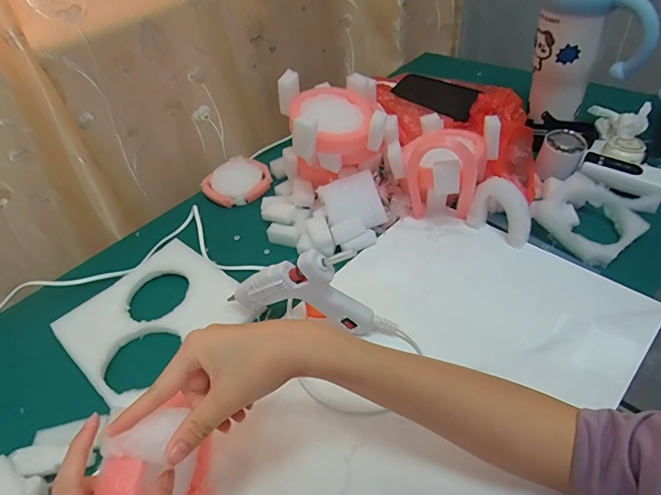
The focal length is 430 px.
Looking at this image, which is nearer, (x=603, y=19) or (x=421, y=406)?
(x=421, y=406)

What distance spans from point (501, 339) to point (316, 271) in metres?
0.20

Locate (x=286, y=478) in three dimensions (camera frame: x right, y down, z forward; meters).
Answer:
(-0.036, 0.193, 0.359)

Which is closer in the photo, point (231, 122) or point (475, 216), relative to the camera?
point (475, 216)

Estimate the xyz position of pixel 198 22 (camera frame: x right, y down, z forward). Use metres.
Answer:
(-0.213, -0.364, 0.686)

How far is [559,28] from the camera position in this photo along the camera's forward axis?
0.56m

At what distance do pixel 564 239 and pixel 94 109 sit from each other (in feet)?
2.21

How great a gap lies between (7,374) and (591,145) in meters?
0.85

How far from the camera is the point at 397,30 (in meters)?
0.89

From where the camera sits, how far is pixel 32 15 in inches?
21.78

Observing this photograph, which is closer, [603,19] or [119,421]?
[119,421]

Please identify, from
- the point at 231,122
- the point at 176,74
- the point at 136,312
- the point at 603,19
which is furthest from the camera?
the point at 231,122

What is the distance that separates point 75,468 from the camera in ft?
0.83

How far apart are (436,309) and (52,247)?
1.948ft

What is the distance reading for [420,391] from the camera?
285 millimetres

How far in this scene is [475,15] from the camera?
121.3 cm

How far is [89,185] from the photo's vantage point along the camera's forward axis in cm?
62.3

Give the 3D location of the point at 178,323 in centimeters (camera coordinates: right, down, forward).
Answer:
(-17.0, 8.5, 48.0)

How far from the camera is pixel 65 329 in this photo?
0.49m

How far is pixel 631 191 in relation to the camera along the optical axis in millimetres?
547

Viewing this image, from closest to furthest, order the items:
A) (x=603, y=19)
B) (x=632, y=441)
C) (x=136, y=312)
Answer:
(x=632, y=441)
(x=136, y=312)
(x=603, y=19)

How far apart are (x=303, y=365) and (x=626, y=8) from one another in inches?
23.25

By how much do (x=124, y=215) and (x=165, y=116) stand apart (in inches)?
7.12
